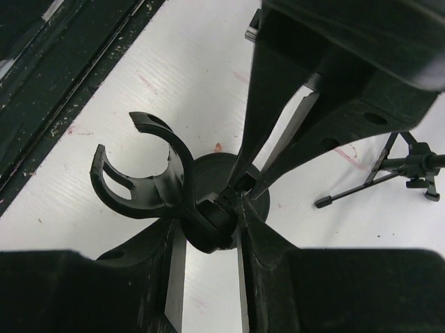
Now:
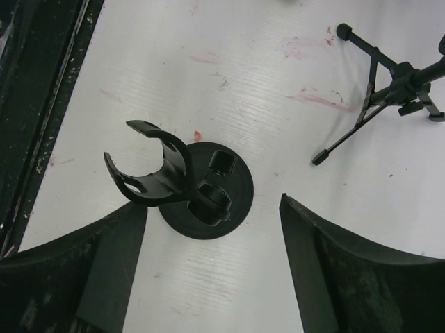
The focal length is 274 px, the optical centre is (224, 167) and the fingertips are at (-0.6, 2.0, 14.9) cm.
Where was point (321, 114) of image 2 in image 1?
[334, 162]
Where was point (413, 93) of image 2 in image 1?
[424, 172]
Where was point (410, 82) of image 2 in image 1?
[425, 162]
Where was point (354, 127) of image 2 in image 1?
[362, 185]
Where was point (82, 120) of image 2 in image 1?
[113, 98]
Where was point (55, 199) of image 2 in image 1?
[62, 167]
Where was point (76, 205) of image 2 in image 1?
[81, 179]
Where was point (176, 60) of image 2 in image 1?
[220, 72]
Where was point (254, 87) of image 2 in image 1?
[282, 120]
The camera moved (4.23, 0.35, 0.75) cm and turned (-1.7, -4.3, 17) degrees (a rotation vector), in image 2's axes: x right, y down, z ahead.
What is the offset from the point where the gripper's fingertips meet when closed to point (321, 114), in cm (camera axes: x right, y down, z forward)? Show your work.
In image 1: (334, 162)
Lens distortion: small
Without the rotation = (334, 162) rotated by (1.7, 4.3, -17) degrees = (351, 117)
Parallax in x = 351 − 321 = 30 px
Pixels from centre = 351 − 224 = 127 px
Depth = (focal length × move right − pixels from centre × move ahead) ÷ parallax = (274 × 4.23 − 127 × 0.75) ÷ 30 = (1159.02 − 95.25) ÷ 30 = 1063.77 ÷ 30 = 35.5 cm
Right of the camera ≈ 12.7 cm
Down from the camera ≈ -7.0 cm
Offset = (right, down, depth) − fingertips = (12.7, -7.0, 35.5) − (-0.6, 2.0, 14.9) = (13.3, -9.0, 20.6) cm
Between the fingers? no
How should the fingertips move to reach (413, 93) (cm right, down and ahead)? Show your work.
In image 1: (424, 172)
Lens distortion: small
Without the rotation = (424, 172) rotated by (1.7, 4.3, -17) degrees = (449, 98)
Parallax in x = 449 − 413 = 36 px
Pixels from centre = 449 − 224 = 225 px
Depth = (focal length × move right − pixels from centre × move ahead) ÷ parallax = (274 × 4.23 − 225 × 0.75) ÷ 36 = (1159.02 − 168.75) ÷ 36 = 990.27 ÷ 36 = 27.5 cm
Right of the camera ≈ 19.3 cm
Down from the camera ≈ -7.6 cm
Offset = (right, down, depth) − fingertips = (19.3, -7.6, 27.5) − (-0.6, 2.0, 14.9) = (19.9, -9.6, 12.6) cm
Between the fingers? no
